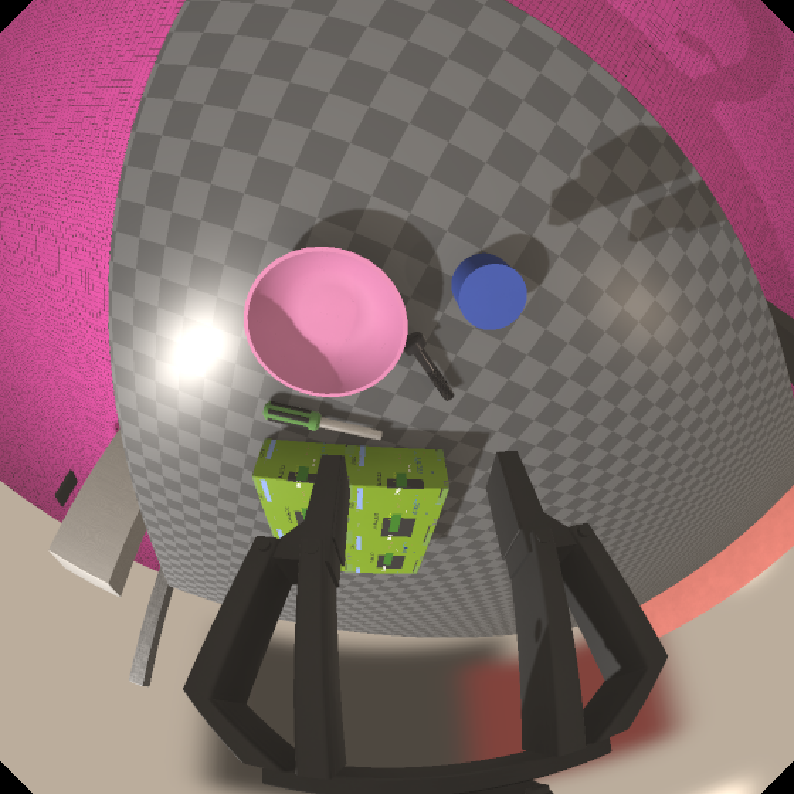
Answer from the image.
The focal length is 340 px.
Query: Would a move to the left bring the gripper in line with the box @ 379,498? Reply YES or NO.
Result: YES.
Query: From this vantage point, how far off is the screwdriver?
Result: 285 mm.
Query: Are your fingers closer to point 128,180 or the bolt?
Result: The bolt.
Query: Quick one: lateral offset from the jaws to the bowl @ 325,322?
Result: Left 60 mm.
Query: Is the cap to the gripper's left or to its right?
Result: Right.
